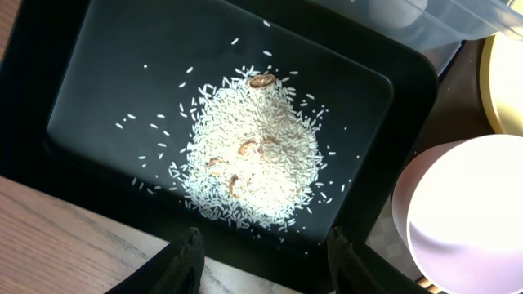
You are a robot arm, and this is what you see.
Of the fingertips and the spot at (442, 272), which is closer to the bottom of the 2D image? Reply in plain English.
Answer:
The spot at (442, 272) is closer to the bottom edge than the fingertips.
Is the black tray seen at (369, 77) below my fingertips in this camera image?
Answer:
No.
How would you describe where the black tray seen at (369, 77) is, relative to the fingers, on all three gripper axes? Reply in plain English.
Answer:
Head 0.086 m to the right, 0.028 m up and 0.147 m forward.
